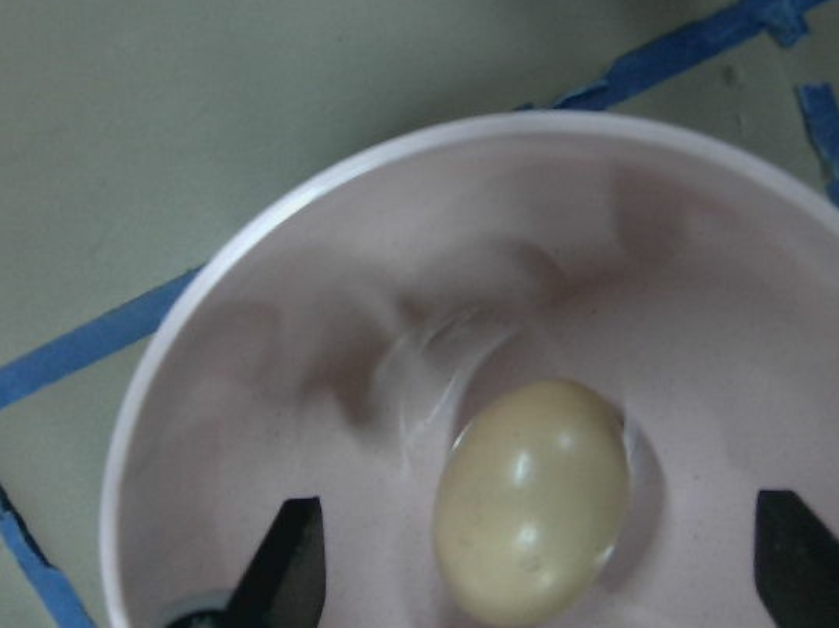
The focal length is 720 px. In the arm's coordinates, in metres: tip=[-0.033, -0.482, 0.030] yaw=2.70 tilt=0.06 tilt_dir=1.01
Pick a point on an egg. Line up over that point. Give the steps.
Egg: pixel (532, 496)
Going straight down, the gripper lands at: (534, 515)
Error right in the picture ≈ 0.000 m
Error up in the picture ≈ 0.007 m
Picture right, in the arm's axes = (cos(yaw), sin(yaw)) = (cos(2.70), sin(2.70)) = (-0.904, 0.427)
Picture up, in the arm's axes = (-sin(yaw), cos(yaw)) = (-0.427, -0.904)
Move = error right * picture right + error up * picture up = 0.000 * (-0.904, 0.427) + 0.007 * (-0.427, -0.904) = (-0.003, -0.006) m
Target = tip + move = (-0.033, -0.482) + (-0.003, -0.006) = (-0.036, -0.488) m
Length of the move = sqrt((-0.003)^2 + (-0.006)^2) = 0.007 m
Lined up before the move (within 0.02 m)? 0.007 < 0.02, so yes
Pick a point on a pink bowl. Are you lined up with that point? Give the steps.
Pink bowl: pixel (679, 270)
Going straight down, the gripper lands at: (534, 515)
Error right in the picture ≈ 0.032 m
Error up in the picture ≈ 0.054 m
Picture right, in the arm's axes = (cos(yaw), sin(yaw)) = (cos(2.70), sin(2.70)) = (-0.904, 0.427)
Picture up, in the arm's axes = (-sin(yaw), cos(yaw)) = (-0.427, -0.904)
Move = error right * picture right + error up * picture up = 0.032 * (-0.904, 0.427) + 0.054 * (-0.427, -0.904) = (-0.052, -0.035) m
Target = tip + move = (-0.033, -0.482) + (-0.052, -0.035) = (-0.085, -0.517) m
Length of the move = sqrt((-0.052)^2 + (-0.035)^2) = 0.063 m
Lined up (within 0.02 m)? 0.063 >= 0.02, so no
